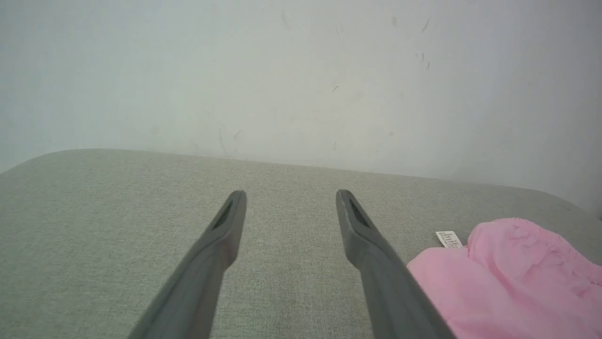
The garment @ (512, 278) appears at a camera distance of 19.8 cm.
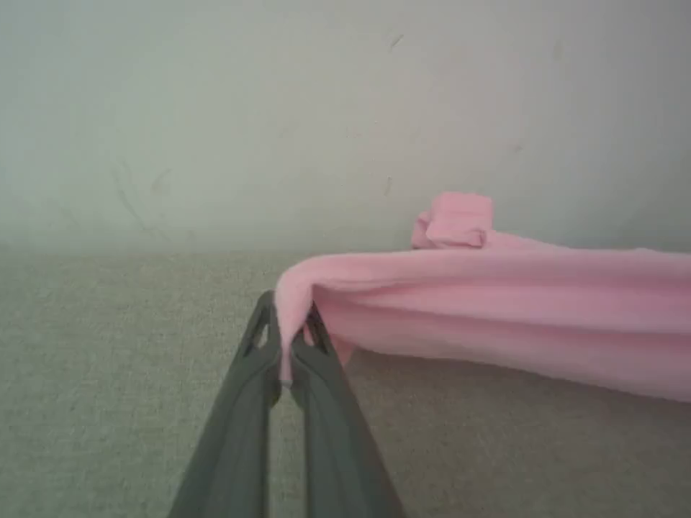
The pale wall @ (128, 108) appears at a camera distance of 27.3 cm.
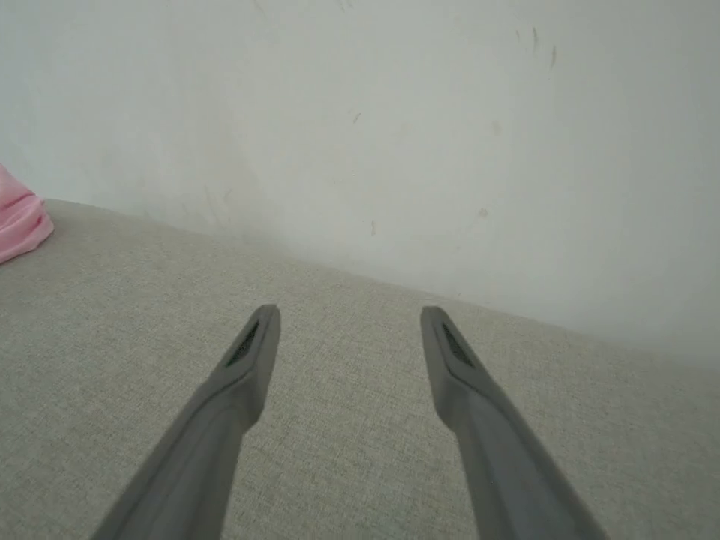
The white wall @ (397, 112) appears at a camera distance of 38.5 cm.
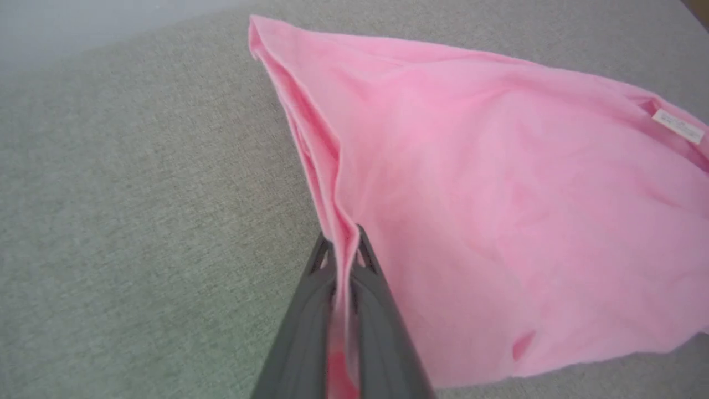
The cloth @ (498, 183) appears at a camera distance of 14.7 cm.
